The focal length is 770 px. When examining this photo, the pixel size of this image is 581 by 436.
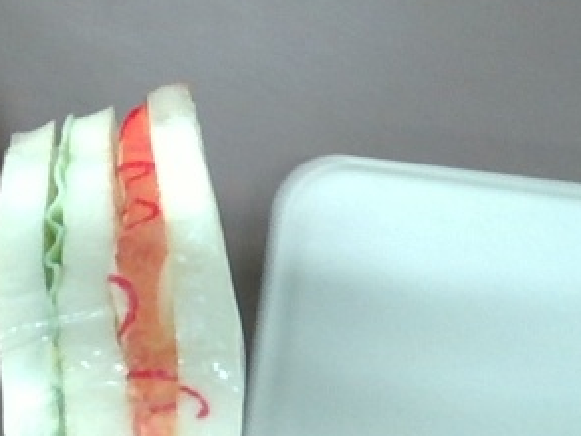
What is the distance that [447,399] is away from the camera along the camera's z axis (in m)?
0.432

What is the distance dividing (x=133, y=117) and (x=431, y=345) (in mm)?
280

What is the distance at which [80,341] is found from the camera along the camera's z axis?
5.91 inches

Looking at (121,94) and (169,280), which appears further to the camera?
(121,94)

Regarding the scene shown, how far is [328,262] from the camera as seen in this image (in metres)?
0.419

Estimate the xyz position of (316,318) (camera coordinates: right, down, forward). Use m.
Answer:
(0.013, 0.055, 0.422)

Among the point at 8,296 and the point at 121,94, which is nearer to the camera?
the point at 8,296

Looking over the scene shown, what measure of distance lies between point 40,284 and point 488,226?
0.305 meters

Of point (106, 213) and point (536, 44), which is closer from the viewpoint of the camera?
point (106, 213)

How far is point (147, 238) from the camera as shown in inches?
6.50

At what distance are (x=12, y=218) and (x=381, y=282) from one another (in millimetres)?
276

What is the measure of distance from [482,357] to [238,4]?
8.95 inches

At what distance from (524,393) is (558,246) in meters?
0.082

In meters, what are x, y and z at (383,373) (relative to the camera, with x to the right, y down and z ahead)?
(0.051, 0.086, 0.428)

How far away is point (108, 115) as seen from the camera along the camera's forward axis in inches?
7.70

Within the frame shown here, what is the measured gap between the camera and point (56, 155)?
0.618 ft

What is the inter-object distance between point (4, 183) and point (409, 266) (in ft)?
0.909

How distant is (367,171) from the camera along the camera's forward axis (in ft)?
1.360

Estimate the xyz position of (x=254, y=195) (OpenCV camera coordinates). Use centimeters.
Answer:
(-2.0, -1.1, 41.5)

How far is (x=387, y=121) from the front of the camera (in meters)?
0.415

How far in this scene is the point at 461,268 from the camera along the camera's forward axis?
424mm
